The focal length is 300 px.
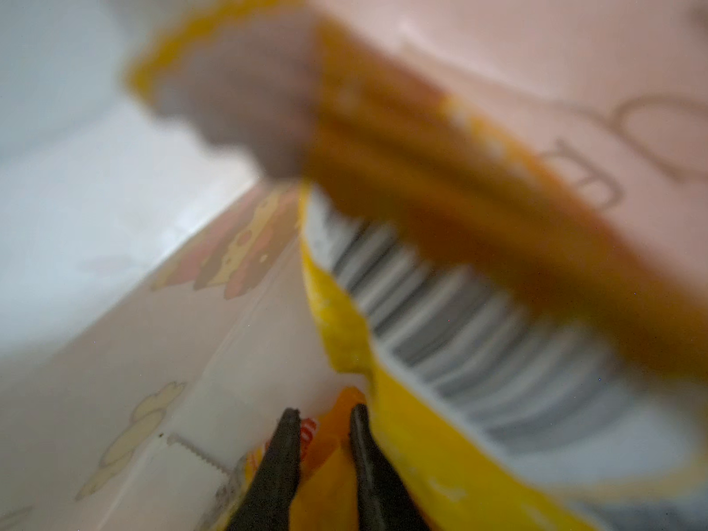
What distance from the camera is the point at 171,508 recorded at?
11.4 cm

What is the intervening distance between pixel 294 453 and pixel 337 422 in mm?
21

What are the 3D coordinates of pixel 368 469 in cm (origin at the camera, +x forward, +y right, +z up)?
(7.0, 0.3, -4.3)

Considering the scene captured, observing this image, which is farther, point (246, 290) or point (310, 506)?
point (246, 290)

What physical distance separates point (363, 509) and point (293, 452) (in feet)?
0.064

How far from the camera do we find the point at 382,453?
74 mm

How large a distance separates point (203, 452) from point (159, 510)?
29 millimetres

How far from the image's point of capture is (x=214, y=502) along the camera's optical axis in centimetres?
11.4

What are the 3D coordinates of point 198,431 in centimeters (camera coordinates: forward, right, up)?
(11.1, -6.0, -6.0)

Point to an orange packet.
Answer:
(328, 463)

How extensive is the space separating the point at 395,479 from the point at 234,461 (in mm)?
77

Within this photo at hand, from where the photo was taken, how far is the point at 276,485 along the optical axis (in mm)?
64

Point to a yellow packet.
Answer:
(409, 441)

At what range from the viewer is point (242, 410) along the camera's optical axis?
0.112 meters

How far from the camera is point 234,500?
4.50 inches

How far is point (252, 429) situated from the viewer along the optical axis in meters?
0.113

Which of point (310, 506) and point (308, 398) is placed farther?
point (308, 398)

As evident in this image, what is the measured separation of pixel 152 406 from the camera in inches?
4.25
